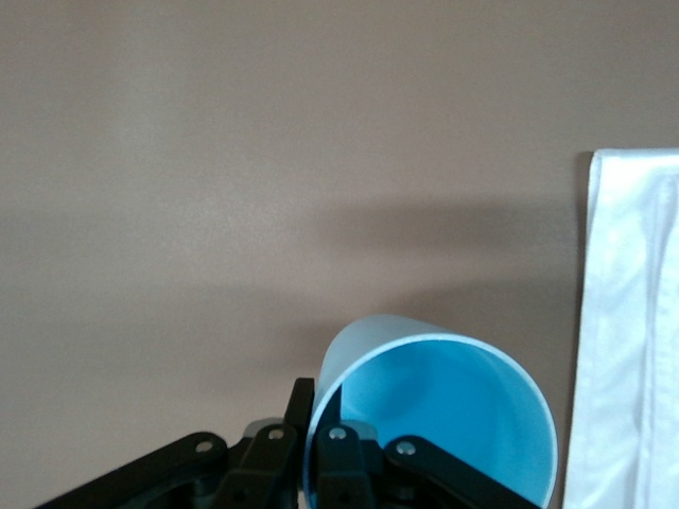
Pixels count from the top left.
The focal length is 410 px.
distance camera the point at (297,395)
I need it in millimeters. Tell me briefly. The depth is 146 millimetres.
How far back from the lens is the point at (364,177) in millimeters? Tell me briefly. It's about 263 millimetres away.
I want to know how far the point at (174,290) is from the camera. I need it in millimeters. Tell me briefly. Its depth is about 274 millimetres.
For this image, determine the depth of the point at (52,65). I need it in millimeters. Tell me briefly. It's 266 millimetres away.
What distance is the point at (53,33) from the camera at in millimeters? Tell me briefly. 264 millimetres or so.
How far are the point at (364,177) and the point at (52,65) from each other in millimeters? Tell me briefly. They're about 216 millimetres apart.
The point at (267,228) is how far from the camera in millimeters? Tell me briefly. I'd say 268 millimetres.
